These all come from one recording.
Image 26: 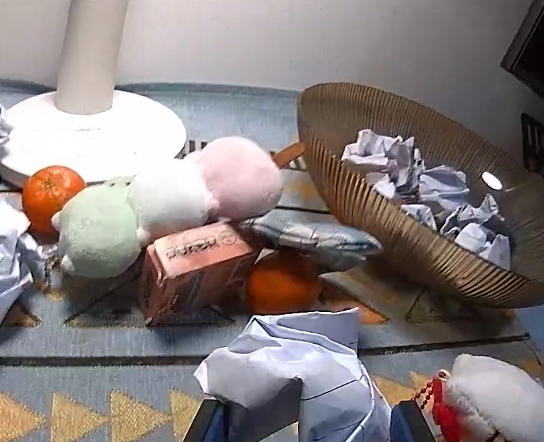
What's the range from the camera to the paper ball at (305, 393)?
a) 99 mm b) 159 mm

a

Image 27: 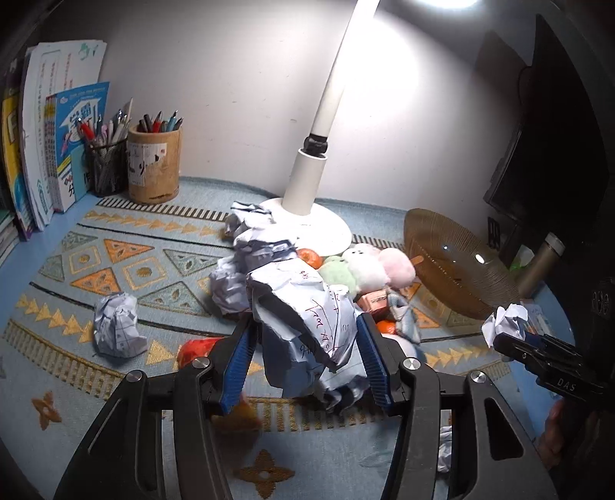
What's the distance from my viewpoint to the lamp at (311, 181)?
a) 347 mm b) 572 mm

a

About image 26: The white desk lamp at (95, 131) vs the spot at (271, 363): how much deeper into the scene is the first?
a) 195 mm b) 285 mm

a

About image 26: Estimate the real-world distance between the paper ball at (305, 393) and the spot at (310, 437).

11 mm.

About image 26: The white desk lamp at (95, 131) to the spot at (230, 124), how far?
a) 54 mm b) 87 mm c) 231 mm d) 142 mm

d

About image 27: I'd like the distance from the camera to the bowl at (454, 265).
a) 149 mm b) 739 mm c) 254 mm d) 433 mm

d

